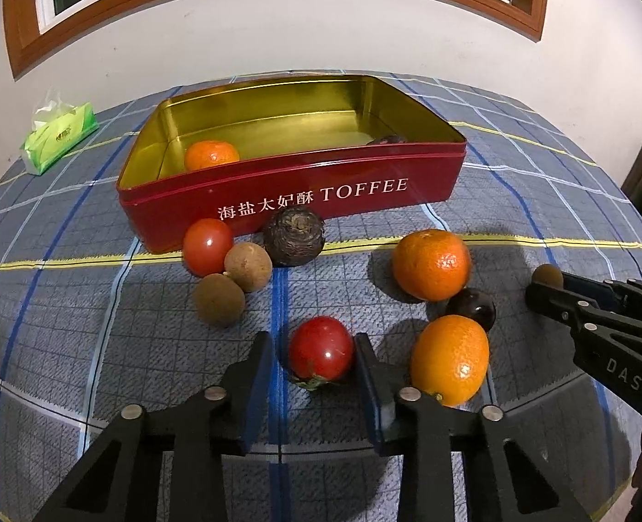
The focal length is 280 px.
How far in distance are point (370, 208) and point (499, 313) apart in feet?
0.355

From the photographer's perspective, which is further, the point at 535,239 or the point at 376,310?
the point at 535,239

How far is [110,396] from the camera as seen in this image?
0.102m

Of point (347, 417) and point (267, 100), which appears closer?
point (347, 417)

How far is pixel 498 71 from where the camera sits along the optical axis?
1.868ft

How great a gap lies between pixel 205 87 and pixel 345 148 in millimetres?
413

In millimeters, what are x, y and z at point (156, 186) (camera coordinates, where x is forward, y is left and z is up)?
(127, 87, 40)

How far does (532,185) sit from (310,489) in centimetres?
33.3

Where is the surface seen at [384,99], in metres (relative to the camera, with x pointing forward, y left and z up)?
(0.264, -0.069, 0.174)

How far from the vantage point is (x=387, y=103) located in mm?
262

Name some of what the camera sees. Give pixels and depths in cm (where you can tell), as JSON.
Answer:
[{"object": "red tomato", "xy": [320, 354], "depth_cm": 10.3}, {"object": "dark plum", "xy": [469, 306], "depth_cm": 12.2}, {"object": "green tissue pack", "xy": [60, 137]}, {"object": "red TOFFEE tin", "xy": [292, 194], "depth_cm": 15.9}, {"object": "brown longan", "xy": [547, 274], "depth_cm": 13.9}, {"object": "dark scaly fruit", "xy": [294, 235], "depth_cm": 14.6}]

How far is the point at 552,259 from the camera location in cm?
17.1

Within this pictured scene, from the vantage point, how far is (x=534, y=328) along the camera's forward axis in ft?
0.444

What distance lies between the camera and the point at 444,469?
1.83 inches

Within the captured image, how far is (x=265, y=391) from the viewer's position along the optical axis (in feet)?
0.297

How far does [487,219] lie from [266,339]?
188 millimetres

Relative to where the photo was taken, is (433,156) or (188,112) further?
(188,112)

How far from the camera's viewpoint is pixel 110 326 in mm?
126
